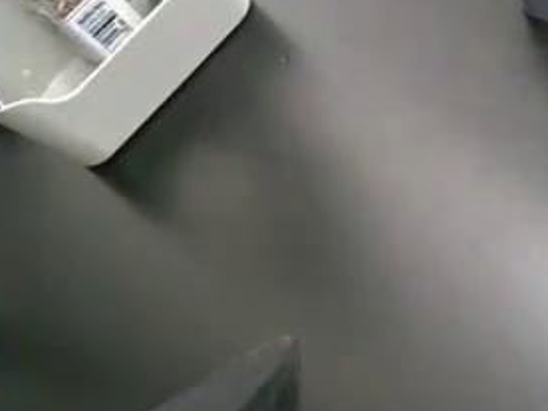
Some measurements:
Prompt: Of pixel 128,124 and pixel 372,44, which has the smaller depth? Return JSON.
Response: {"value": "pixel 372,44"}

